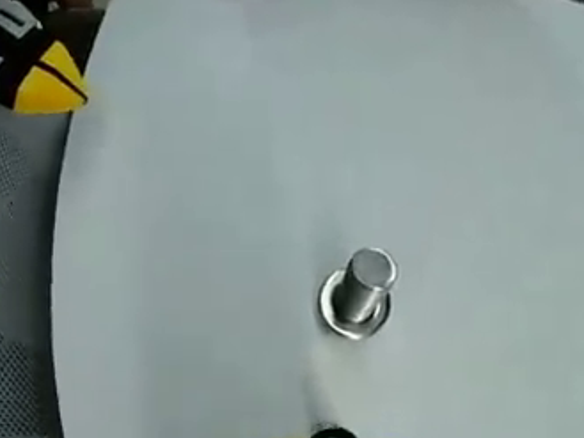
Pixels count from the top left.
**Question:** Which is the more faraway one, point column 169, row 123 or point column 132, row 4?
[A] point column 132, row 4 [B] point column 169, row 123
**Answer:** A

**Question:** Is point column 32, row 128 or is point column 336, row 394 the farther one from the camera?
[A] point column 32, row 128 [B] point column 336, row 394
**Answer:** A

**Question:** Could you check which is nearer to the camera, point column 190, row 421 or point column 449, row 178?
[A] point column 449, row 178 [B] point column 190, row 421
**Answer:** B

